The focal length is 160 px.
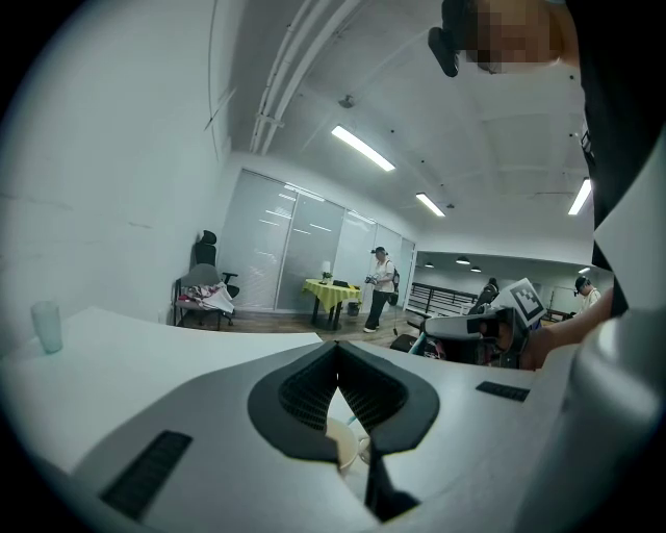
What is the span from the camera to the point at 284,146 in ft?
7.706

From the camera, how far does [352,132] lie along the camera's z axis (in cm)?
165.6

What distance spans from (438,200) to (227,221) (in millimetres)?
4922

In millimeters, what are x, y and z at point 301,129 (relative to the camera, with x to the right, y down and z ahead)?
(-581, -2494, 2305)

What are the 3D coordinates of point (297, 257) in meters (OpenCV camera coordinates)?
(-0.642, -0.150, 2.751)

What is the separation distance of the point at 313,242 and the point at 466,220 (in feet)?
14.348

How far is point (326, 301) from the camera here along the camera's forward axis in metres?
2.145

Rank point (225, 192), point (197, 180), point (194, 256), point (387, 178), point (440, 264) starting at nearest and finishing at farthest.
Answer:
1. point (197, 180)
2. point (194, 256)
3. point (225, 192)
4. point (387, 178)
5. point (440, 264)

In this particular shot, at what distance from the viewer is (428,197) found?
2.745 metres

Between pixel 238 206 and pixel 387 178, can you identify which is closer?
pixel 238 206

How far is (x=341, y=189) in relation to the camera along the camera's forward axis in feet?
10.149

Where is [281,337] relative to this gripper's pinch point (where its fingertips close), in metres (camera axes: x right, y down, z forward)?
(-0.196, 0.209, 0.418)

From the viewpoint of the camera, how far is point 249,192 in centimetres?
219.4

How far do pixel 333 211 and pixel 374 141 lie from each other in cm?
154.7

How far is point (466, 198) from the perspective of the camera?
337.3 cm

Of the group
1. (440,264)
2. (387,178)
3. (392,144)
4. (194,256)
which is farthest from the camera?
(440,264)

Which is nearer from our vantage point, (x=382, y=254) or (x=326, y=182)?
(x=382, y=254)

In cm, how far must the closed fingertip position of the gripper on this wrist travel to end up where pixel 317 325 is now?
255.5

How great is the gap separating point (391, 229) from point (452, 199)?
2109mm

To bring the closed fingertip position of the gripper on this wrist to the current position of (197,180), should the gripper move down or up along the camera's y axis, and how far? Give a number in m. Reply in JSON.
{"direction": "up", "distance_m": 0.896}

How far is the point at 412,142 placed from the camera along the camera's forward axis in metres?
2.318

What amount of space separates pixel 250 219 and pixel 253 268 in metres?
0.783

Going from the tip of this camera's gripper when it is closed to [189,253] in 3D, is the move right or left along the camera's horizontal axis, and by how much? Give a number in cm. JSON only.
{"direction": "left", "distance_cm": 169.1}

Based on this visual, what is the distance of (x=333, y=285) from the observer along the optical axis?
245.3 centimetres

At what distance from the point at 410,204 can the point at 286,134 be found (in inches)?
143.68

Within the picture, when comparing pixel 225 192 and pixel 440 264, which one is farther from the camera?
pixel 440 264

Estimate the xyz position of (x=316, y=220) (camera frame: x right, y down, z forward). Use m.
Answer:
(-0.306, -0.866, 2.877)
